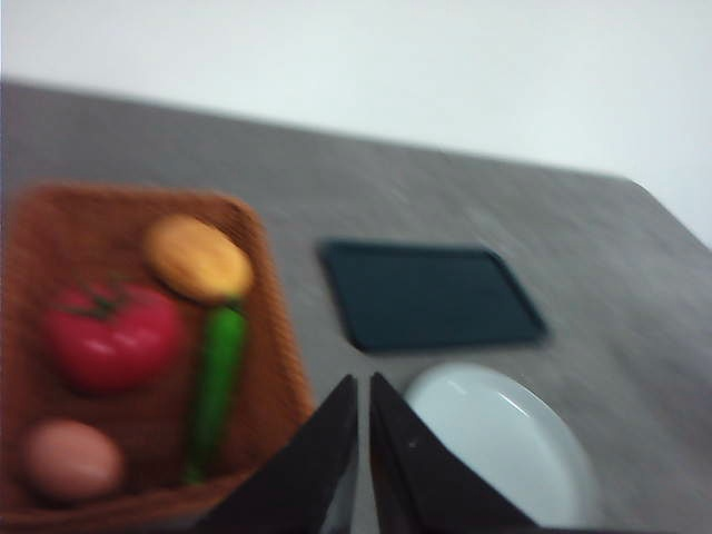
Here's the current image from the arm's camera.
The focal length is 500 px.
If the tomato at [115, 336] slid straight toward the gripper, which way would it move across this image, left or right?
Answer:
right
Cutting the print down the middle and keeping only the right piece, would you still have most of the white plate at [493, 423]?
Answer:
yes
